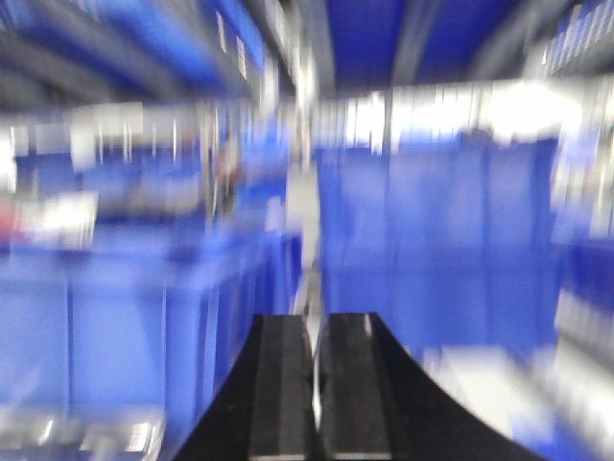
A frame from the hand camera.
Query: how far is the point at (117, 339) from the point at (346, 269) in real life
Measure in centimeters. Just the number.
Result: 32.8
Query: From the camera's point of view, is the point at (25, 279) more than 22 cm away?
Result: Yes.
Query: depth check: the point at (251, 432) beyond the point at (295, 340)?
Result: No.
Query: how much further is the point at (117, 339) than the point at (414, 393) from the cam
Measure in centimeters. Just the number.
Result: 38.3
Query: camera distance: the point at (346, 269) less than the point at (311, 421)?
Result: No.
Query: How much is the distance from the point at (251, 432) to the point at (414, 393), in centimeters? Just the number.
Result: 2.9
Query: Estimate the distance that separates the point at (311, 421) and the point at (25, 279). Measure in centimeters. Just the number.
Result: 48.6
